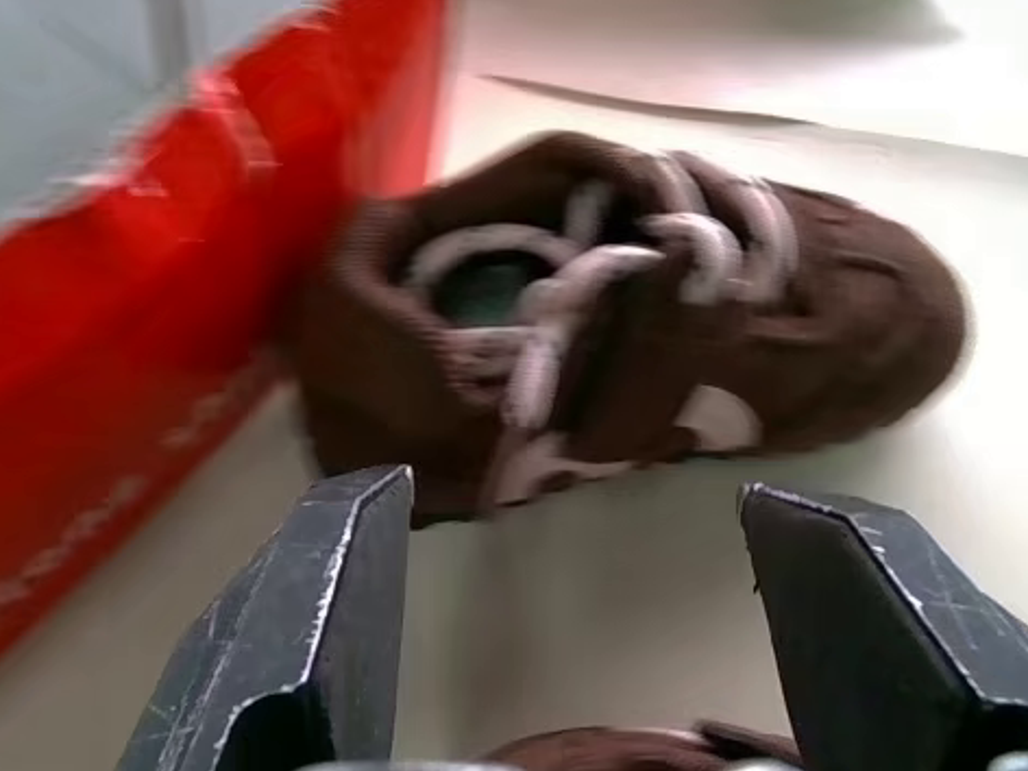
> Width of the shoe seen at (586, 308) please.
~5.8 centimetres
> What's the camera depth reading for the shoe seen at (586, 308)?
~13.1 centimetres
